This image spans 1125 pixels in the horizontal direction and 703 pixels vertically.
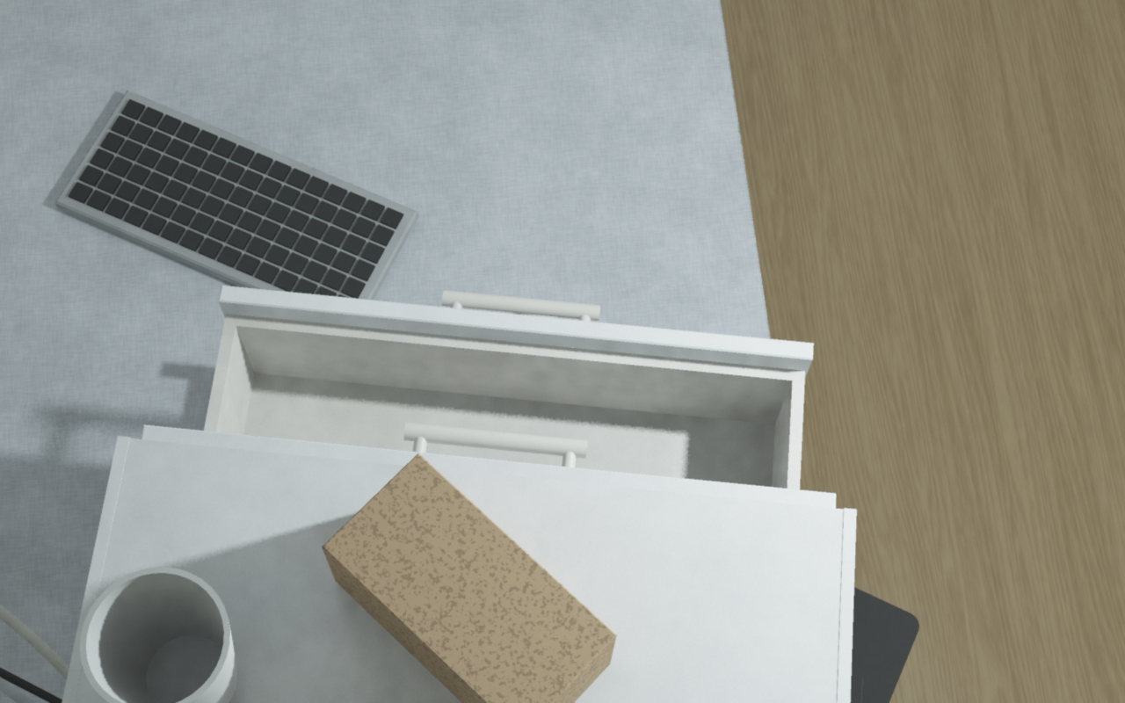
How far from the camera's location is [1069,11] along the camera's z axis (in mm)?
2692

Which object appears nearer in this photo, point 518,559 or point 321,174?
point 518,559

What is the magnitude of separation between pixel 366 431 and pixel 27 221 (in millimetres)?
509

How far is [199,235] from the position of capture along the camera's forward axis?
1.518 m

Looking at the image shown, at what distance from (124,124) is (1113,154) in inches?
63.82

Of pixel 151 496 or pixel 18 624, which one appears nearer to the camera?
pixel 151 496

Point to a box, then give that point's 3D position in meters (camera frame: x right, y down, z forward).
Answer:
(466, 595), at (-0.048, 0.123, 0.853)

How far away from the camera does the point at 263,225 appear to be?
4.998ft

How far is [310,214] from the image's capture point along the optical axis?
1532 mm

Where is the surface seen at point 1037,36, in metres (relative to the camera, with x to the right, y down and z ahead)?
(0.748, -0.496, 2.673)

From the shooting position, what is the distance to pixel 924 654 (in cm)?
229.5

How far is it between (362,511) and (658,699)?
189 millimetres

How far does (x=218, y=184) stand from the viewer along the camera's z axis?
153.8 centimetres

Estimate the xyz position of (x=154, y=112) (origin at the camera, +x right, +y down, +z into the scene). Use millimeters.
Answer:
(-376, -220, 1565)

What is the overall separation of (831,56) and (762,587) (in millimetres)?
1846

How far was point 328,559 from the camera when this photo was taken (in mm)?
878

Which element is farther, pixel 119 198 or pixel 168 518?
pixel 119 198

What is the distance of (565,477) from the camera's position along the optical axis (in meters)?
0.961
